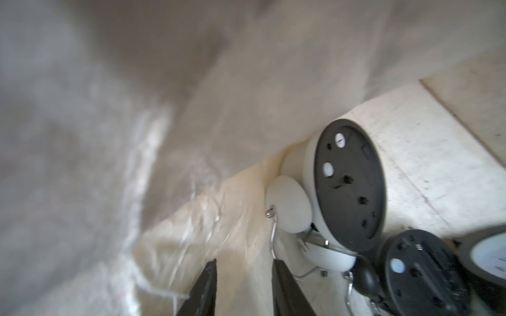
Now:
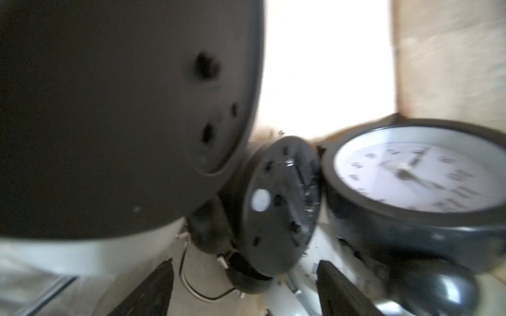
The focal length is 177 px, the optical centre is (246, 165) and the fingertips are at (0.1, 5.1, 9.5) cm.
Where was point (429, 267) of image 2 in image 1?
out of view
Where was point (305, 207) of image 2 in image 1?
[449, 291]
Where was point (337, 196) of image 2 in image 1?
[480, 282]
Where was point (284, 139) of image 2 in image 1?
[409, 231]
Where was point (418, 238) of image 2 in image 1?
out of view
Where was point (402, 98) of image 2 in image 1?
out of view
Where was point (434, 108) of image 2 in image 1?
out of view
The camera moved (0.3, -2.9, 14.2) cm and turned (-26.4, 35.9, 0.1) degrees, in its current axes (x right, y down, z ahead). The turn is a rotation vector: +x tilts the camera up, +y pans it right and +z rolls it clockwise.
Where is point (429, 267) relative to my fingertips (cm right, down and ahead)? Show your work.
Match in image 1: out of view, so can't triangulate
Depth: about 8.5 cm
Right of the camera: about 8.8 cm
Down from the camera: about 4.5 cm
From the fingertips = (right, down, depth) - fingertips = (8.8, 4.5, 8.5) - (0.1, 5.1, 9.5) = (8.7, -0.6, -1.0) cm
Between the fingers? no
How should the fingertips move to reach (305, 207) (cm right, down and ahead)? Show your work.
Match in image 1: (449, 291)
Lens distortion: small, but non-square pixels can throw off triangulation
Depth: about 12.1 cm
Right of the camera: about 4.0 cm
Down from the camera: about 2.7 cm
From the fingertips = (right, down, depth) - fingertips = (4.0, 2.7, 12.1) - (0.1, 5.1, 9.5) = (3.9, -2.4, 2.6) cm
Between the fingers? no
